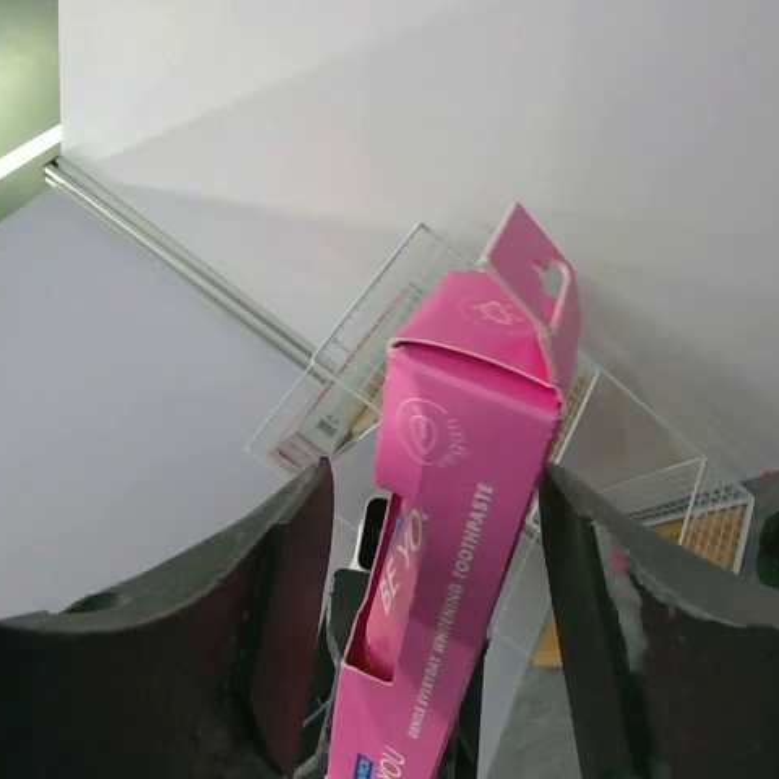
<question>how far left-right is the hot pink toothpaste box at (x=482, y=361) relative to the hand
Measure in inches.</question>
<answer>Right 0.3 inches.</answer>
<question>Find the depth of the hot pink toothpaste box.
Options: 4.4 inches | 8.6 inches | 2.2 inches | 17.1 inches</question>
<answer>4.4 inches</answer>
